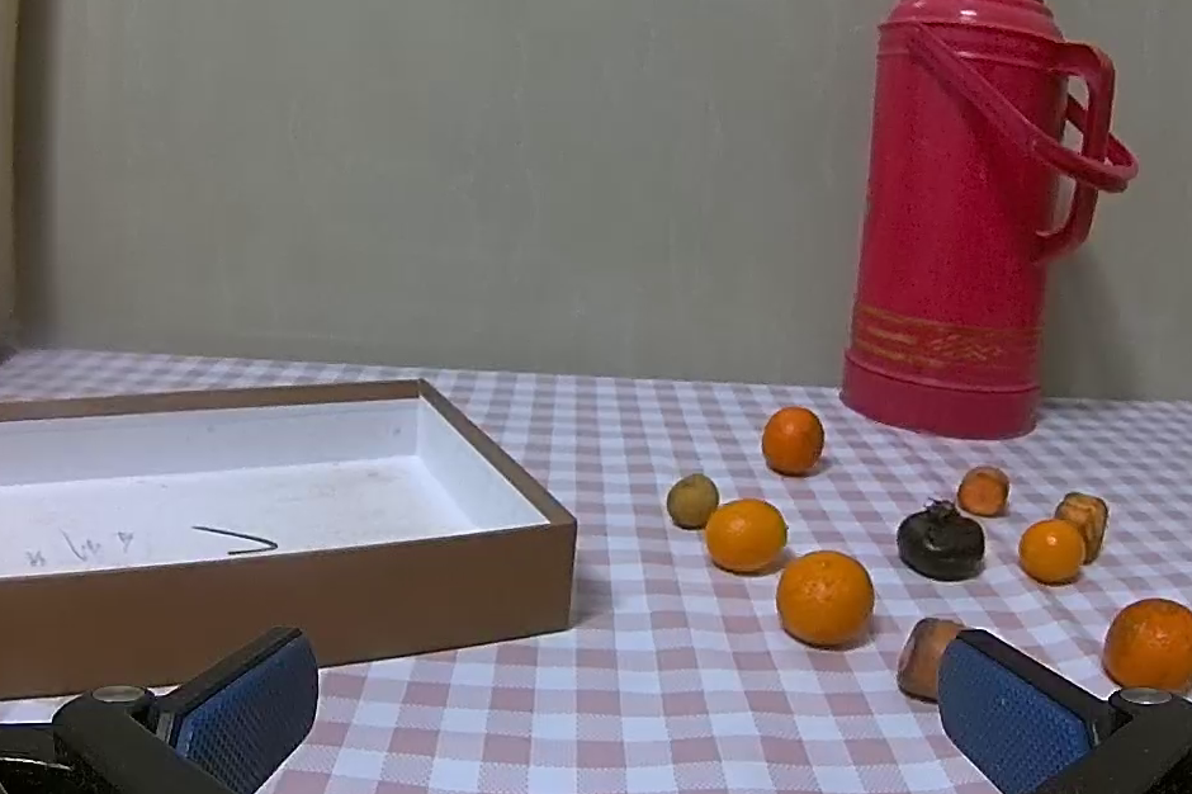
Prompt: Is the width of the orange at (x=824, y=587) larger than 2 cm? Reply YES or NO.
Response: YES

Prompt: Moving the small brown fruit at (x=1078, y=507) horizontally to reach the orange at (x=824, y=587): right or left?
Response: left

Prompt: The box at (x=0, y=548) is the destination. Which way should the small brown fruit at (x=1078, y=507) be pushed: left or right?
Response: left

